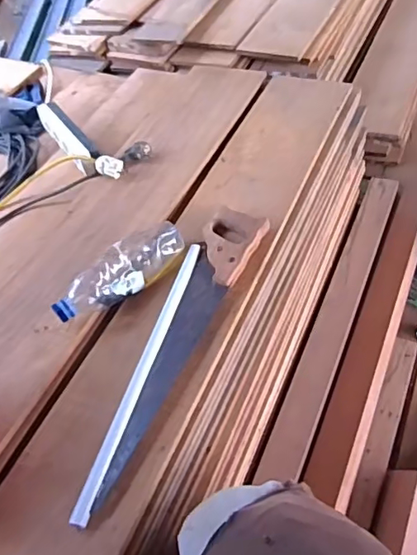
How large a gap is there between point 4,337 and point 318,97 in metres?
0.765

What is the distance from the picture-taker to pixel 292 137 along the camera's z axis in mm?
1046

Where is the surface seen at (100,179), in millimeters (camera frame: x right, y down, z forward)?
(-202, -189, 1047)

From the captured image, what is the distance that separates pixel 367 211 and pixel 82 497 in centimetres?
85.5

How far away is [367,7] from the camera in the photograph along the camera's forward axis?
164.2cm

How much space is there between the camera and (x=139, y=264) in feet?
2.817

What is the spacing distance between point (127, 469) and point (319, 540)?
0.864 feet

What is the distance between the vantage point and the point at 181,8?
5.176ft

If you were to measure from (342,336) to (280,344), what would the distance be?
0.153 m

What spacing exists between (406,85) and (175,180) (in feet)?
2.774

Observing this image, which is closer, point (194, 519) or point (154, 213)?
point (194, 519)

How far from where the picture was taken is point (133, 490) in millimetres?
657

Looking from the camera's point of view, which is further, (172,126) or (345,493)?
(172,126)

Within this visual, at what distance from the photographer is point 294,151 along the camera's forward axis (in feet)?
3.335

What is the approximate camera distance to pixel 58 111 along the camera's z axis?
1215mm

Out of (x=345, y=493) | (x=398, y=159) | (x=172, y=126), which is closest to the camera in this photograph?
(x=345, y=493)

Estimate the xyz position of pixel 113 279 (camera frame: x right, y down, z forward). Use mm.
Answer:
(-141, 3, 835)

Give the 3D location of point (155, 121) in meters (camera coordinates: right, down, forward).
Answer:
(-0.110, -0.339, 1.164)

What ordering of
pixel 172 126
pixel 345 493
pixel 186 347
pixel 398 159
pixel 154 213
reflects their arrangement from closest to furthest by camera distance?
pixel 186 347 < pixel 345 493 < pixel 154 213 < pixel 172 126 < pixel 398 159

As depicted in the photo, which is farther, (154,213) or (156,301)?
(154,213)

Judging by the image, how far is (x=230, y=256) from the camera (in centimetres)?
83.2

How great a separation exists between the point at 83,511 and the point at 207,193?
55.3 centimetres

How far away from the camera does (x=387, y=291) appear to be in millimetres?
1040
